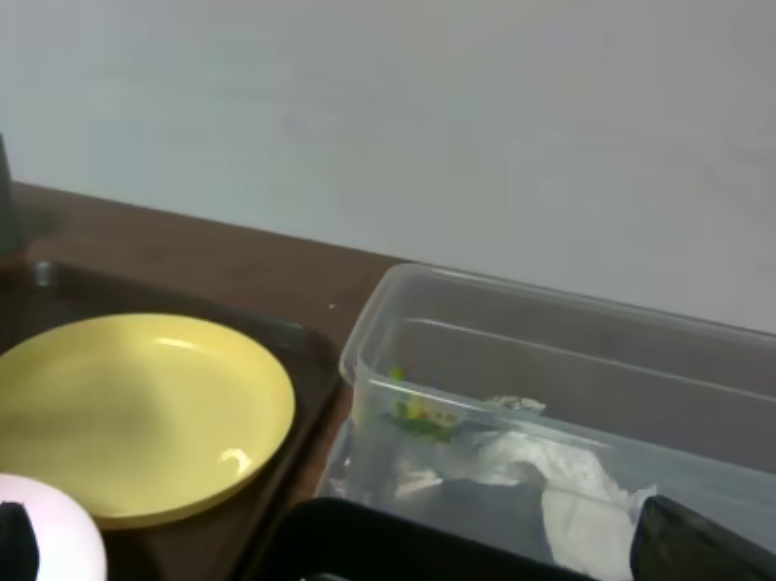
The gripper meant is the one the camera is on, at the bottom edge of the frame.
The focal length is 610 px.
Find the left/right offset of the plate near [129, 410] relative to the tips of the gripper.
4.7in to the left
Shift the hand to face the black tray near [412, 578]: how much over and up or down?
1.6in to the right; 5.5in down
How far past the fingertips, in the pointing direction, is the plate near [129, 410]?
9.6in
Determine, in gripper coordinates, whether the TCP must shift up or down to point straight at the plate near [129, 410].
down
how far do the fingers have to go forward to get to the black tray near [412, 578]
5.1in
